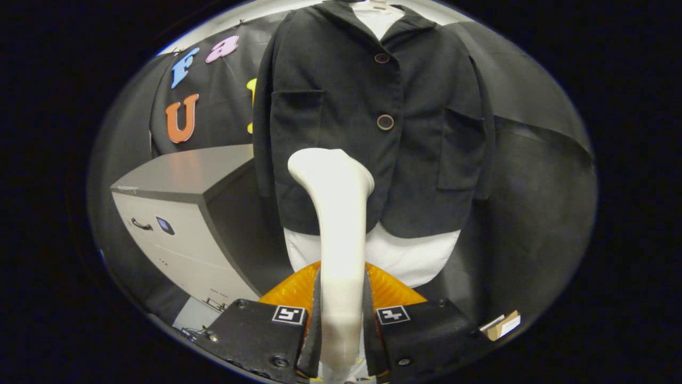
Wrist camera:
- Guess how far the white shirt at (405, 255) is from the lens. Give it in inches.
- 11.5 in
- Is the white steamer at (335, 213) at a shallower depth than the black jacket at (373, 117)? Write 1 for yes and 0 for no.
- 1
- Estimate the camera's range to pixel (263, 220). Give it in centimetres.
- 32.9 cm
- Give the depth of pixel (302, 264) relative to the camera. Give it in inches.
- 11.8 in
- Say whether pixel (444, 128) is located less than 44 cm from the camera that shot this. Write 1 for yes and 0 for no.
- 1
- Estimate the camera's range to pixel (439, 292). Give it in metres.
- 0.759 m
